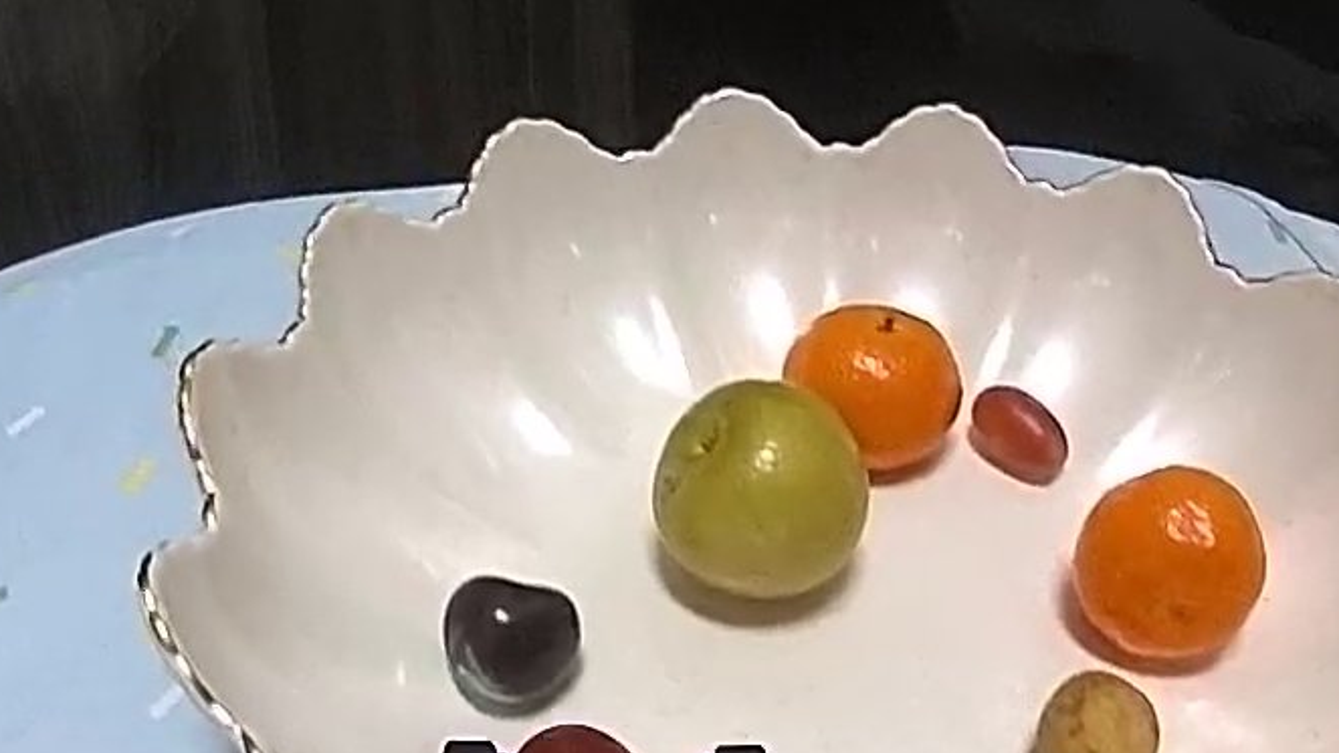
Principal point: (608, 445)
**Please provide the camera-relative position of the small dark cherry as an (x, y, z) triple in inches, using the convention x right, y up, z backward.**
-0.6, -1.4, -9.9

